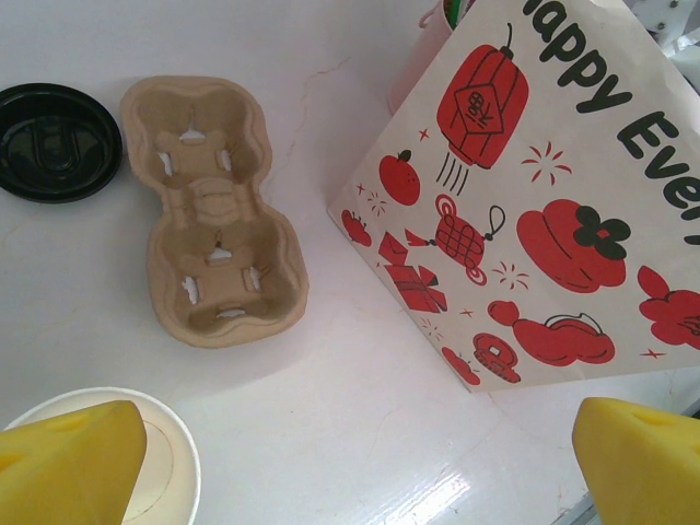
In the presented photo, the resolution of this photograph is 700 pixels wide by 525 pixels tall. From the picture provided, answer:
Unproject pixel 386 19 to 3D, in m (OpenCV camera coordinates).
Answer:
(0.043, -0.286, 0.504)

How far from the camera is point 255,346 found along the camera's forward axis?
328 mm

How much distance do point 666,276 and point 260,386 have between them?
0.26m

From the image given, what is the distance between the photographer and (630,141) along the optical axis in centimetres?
17.8

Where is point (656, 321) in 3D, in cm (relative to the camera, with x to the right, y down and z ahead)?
(15.4, 3.0, 21.4)

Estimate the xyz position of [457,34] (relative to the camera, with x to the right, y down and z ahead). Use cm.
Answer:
(5.3, -11.3, 21.3)

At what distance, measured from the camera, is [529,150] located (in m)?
0.21

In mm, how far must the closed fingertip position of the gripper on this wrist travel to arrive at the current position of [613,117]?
168

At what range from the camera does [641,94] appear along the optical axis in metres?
0.17

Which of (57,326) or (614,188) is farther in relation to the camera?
(57,326)

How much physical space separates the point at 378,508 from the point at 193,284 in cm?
21.8

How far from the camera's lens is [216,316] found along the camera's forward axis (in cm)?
32.2

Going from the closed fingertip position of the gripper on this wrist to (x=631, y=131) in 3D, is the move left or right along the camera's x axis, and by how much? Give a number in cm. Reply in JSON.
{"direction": "right", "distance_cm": 11.5}

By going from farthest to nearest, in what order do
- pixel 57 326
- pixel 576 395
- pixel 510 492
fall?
pixel 576 395 → pixel 510 492 → pixel 57 326

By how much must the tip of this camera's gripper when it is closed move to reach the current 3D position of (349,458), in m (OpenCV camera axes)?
(-0.002, 0.114, 0.231)

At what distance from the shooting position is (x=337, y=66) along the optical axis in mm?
452

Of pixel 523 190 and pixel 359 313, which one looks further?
pixel 359 313

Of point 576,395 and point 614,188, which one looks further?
point 576,395

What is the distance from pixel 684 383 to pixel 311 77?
52.2 centimetres

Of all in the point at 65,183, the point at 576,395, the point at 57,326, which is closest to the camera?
the point at 57,326

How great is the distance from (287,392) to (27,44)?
0.35 m

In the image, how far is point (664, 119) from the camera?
0.542 ft

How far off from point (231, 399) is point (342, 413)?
8.6 cm

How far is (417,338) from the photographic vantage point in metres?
0.38

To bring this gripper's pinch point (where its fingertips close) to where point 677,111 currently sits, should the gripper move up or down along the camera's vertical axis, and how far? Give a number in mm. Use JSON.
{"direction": "up", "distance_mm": 92}

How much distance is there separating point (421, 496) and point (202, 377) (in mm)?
192

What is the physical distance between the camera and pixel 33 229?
301 mm
